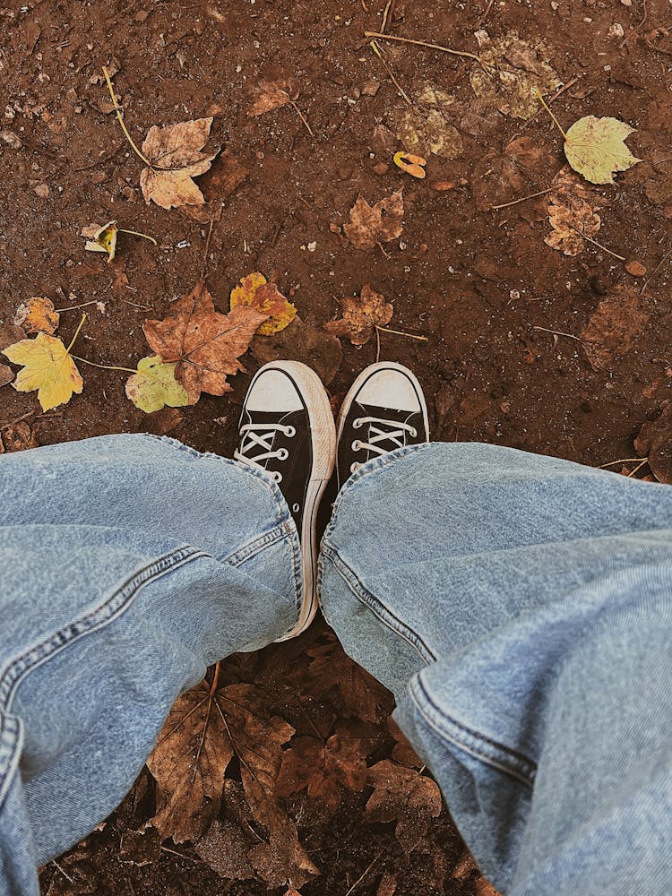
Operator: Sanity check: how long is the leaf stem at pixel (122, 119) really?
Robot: Roughly 10.8cm.
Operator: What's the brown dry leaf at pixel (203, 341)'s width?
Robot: Roughly 11.3cm.
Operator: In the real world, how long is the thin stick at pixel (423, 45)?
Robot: Roughly 11.2cm.
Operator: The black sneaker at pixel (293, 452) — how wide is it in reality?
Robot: Roughly 9.4cm.
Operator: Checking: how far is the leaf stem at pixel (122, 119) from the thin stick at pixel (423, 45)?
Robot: Roughly 29.8cm.
